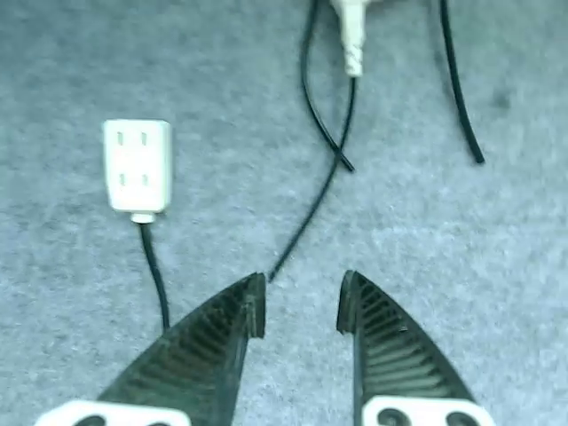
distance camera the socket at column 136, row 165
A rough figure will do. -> Approximately 21 cm.
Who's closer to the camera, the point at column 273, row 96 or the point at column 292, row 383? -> The point at column 273, row 96.
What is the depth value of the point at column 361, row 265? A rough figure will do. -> Approximately 24 cm.
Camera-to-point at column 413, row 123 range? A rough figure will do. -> Approximately 22 cm.
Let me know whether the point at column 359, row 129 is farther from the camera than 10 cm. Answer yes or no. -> Yes.
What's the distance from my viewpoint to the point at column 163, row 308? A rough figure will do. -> Approximately 24 cm.
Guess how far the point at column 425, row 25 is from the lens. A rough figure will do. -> Approximately 22 cm.
